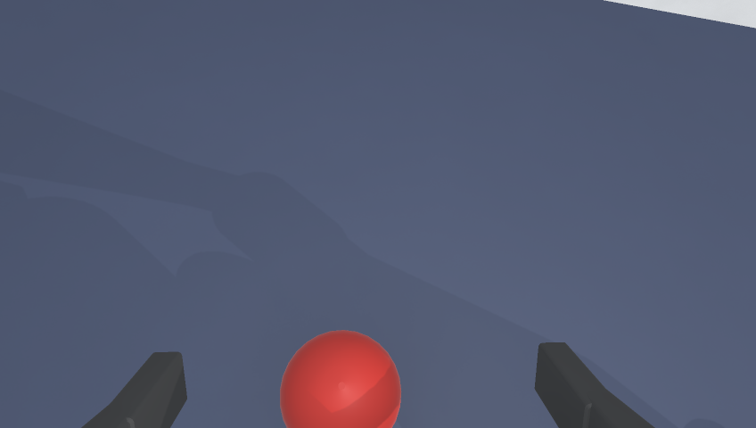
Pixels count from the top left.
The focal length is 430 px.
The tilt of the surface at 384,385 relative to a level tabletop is 42 deg.
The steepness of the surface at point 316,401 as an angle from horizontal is 23 deg.
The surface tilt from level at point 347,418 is 24 deg.
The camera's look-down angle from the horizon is 63 deg.
